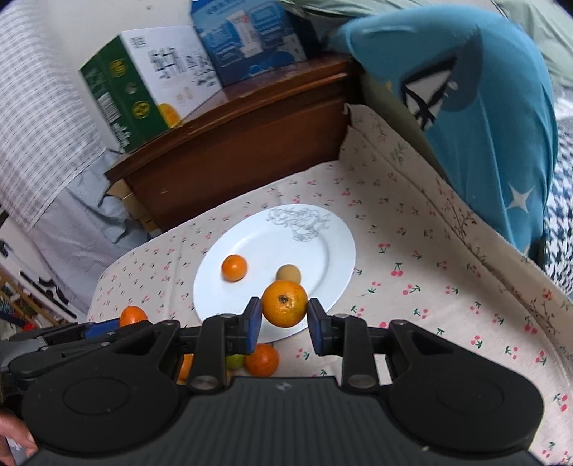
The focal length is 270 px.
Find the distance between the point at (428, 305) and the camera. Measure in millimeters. That's 212mm.
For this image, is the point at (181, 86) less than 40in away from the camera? Yes.
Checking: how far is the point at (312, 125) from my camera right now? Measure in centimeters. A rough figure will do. Maybe 40cm.
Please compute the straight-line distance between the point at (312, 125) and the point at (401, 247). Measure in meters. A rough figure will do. About 0.25m, straight-line.
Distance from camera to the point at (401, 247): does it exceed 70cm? No.
